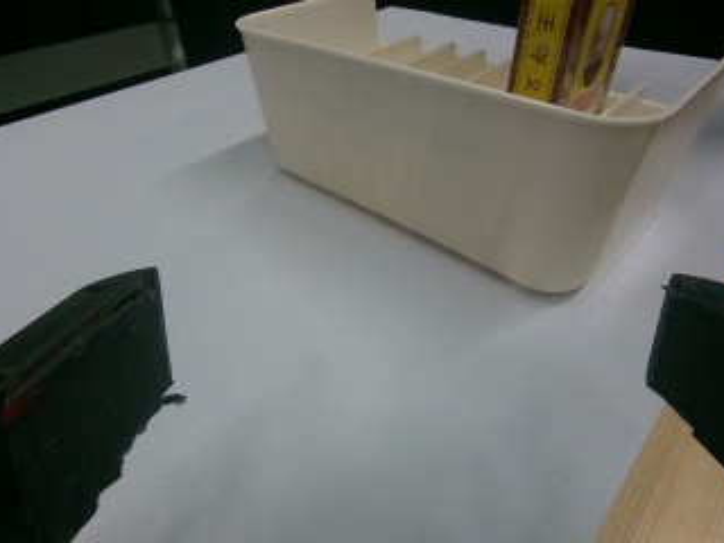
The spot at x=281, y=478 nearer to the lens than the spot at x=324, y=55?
Yep

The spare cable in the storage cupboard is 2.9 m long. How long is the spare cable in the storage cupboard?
2.9 m

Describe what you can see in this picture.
Between two dark, worn gripper fingers, I see a pale tabletop with a cream divided bin holding a yellow and brown printed box, and a bit of light wood at the lower right.

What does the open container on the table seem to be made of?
It seems to be made of plastic.

